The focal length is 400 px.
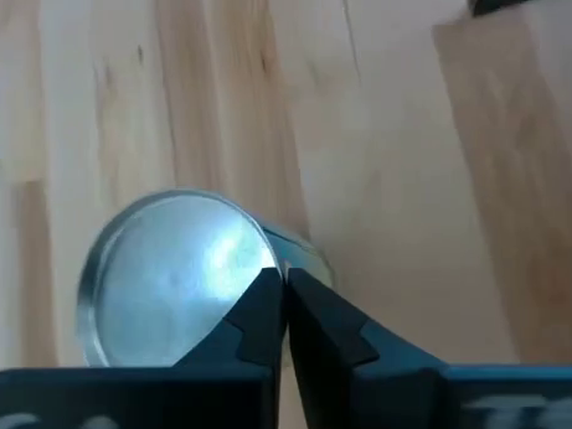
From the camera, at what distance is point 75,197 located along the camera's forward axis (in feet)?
0.849

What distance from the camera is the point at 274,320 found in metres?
0.075

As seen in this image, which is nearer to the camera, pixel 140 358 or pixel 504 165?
pixel 140 358

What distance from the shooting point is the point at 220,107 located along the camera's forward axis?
0.249 metres

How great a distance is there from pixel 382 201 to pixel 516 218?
6.4cm

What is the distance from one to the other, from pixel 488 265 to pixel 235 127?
158mm

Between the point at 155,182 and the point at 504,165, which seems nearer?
the point at 504,165

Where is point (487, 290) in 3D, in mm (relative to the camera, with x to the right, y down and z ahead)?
(99, 38, 208)

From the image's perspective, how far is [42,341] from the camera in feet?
0.811

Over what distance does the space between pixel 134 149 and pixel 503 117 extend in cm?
21.5

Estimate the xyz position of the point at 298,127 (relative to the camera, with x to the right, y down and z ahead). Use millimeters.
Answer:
(6, -51, 238)

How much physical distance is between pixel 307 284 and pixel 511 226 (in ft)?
0.519

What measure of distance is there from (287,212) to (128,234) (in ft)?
0.390

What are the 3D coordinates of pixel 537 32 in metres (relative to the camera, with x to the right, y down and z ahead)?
(0.130, -0.095, 0.222)

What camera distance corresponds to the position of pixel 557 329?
0.201 metres

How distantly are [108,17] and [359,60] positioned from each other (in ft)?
0.593

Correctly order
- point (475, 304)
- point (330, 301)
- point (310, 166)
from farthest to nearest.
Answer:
1. point (310, 166)
2. point (475, 304)
3. point (330, 301)

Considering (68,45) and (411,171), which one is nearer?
(411,171)

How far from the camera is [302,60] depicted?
244mm

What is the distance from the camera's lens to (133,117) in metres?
0.260

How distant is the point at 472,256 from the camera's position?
212mm

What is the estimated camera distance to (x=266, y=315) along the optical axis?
7.6 cm

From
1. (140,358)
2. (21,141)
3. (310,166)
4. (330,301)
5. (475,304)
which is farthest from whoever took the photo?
(21,141)
